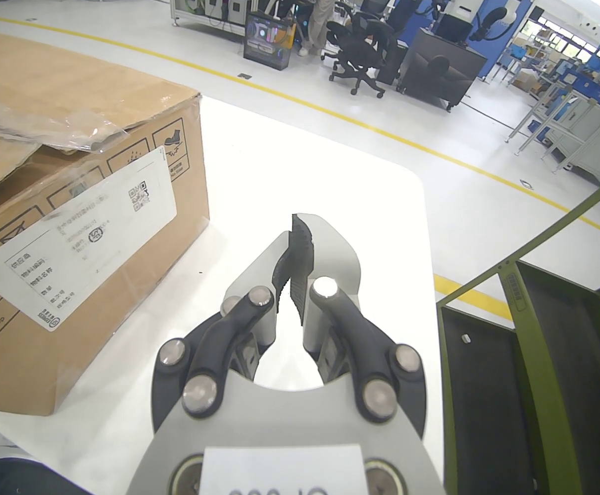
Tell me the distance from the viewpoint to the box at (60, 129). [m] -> About 0.13 metres
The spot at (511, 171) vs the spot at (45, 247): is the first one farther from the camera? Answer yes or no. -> Yes
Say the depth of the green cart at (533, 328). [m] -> About 0.58 metres
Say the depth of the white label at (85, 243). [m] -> About 0.15 metres
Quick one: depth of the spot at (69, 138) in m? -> About 0.12 metres
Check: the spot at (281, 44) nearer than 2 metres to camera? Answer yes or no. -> No
